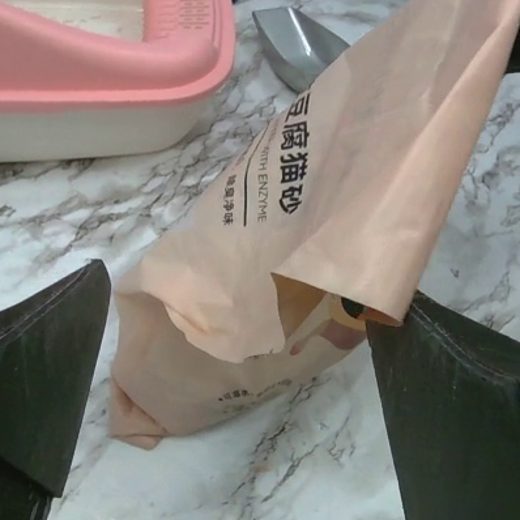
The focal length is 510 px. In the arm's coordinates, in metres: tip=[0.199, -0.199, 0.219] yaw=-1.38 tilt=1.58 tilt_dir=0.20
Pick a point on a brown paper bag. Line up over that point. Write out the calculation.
Brown paper bag: at (280, 216)
Where the gripper would land: (199, 466)
Gap right in the image: about 0.014 m
Gap up in the image: about 0.026 m
Image right, in the arm's axes = (cos(yaw), sin(yaw)) = (cos(-1.38), sin(-1.38)) = (0.190, -0.982)
Image up, in the arm's axes = (-sin(yaw), cos(yaw)) = (0.982, 0.190)
Move = gap right * image right + gap up * image up = 0.014 * (0.190, -0.982) + 0.026 * (0.982, 0.190) = (0.028, -0.009) m
New position = tip + move = (0.199, -0.199) + (0.028, -0.009) = (0.227, -0.208) m
Distance to move = sqrt(0.028^2 + (-0.009)^2) = 0.029 m
Already lined up (within 0.02 m)? 0.029 >= 0.02, so no
